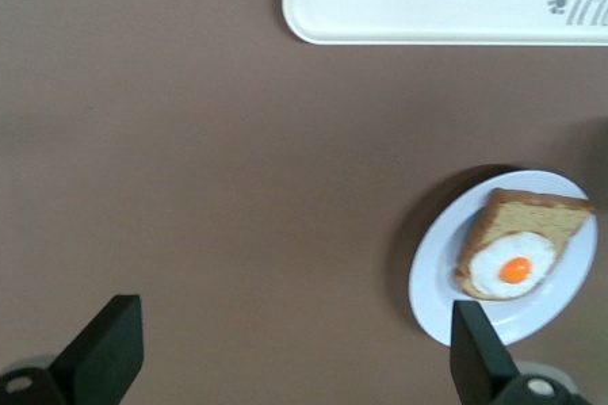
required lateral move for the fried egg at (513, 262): right
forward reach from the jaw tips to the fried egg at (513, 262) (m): 0.365
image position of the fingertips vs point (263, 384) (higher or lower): higher
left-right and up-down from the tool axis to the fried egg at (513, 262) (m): right: 0.198 and down: 0.107
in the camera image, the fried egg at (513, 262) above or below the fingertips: above
